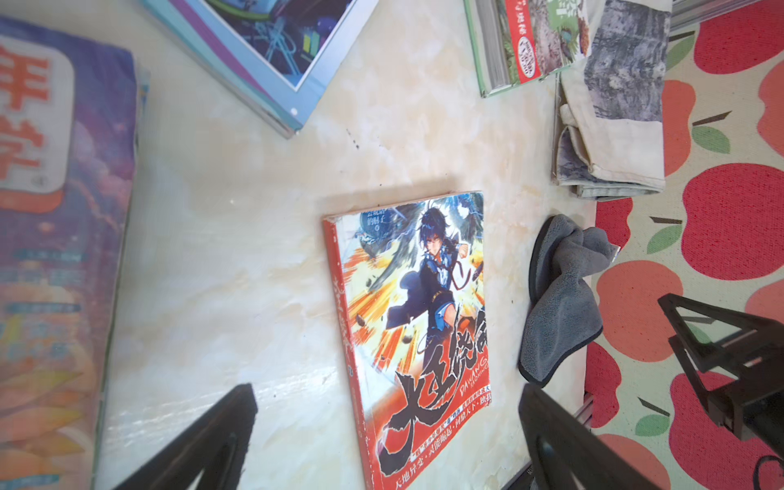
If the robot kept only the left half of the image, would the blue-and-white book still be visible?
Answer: Yes
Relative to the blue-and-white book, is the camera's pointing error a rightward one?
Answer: Yes
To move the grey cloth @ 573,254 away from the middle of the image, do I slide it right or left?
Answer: Right
